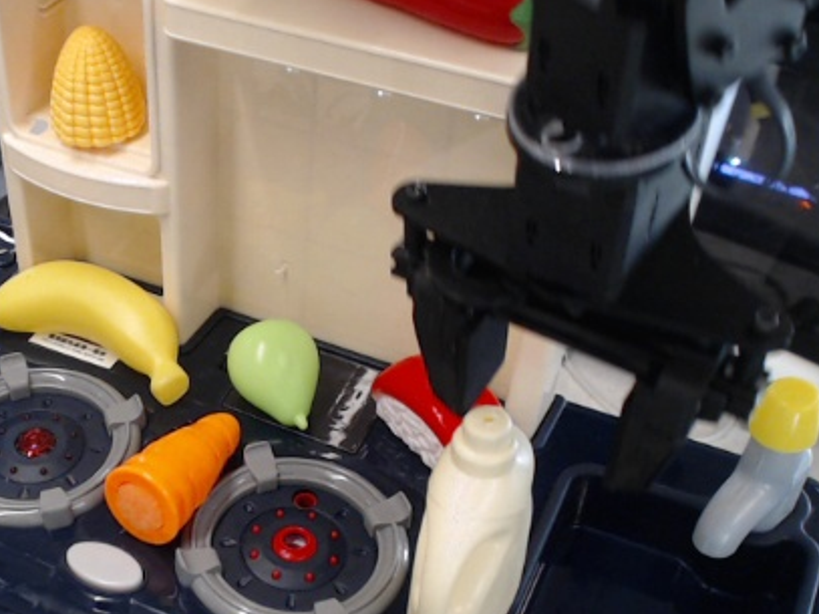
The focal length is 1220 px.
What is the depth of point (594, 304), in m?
0.290
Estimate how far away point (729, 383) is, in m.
0.293
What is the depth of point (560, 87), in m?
0.254
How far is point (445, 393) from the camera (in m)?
0.349
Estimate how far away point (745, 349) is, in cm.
27.9
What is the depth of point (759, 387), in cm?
29.1
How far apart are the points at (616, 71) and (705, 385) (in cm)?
8.8
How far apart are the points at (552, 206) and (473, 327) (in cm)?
6.0
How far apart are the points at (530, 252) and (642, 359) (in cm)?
4.1
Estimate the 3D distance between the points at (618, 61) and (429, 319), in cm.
10.2
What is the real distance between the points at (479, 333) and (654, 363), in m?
0.054
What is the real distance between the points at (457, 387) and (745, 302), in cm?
8.3
